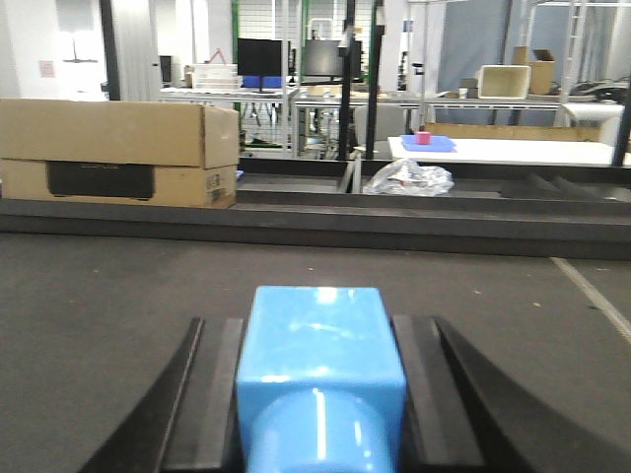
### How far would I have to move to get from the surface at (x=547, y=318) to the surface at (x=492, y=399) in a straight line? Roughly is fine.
I get 74 cm.

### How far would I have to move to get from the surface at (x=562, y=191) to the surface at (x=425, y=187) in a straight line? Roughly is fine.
I get 43 cm.

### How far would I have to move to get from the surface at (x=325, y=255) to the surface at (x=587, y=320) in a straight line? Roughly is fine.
I get 45 cm.

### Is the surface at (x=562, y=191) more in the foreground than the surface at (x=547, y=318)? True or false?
False.

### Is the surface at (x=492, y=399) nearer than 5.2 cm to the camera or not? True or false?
False.

